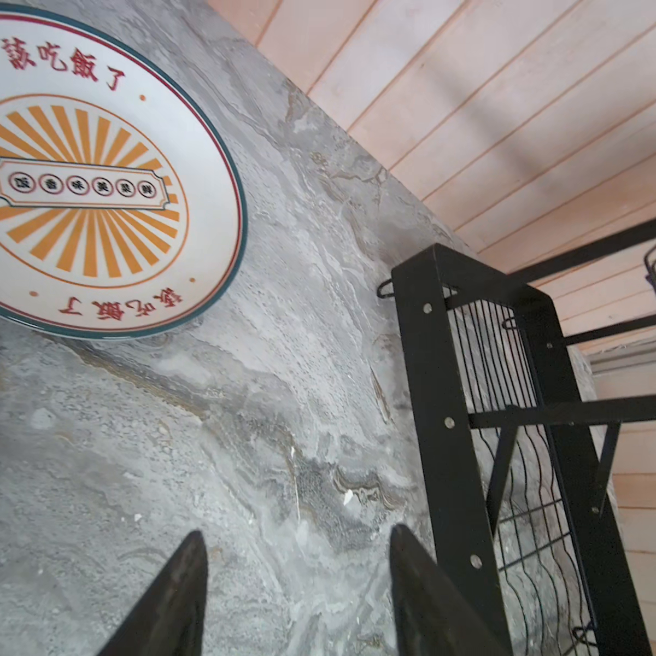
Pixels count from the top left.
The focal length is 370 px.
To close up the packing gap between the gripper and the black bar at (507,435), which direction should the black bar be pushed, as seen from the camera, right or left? left
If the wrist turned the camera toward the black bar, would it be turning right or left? right
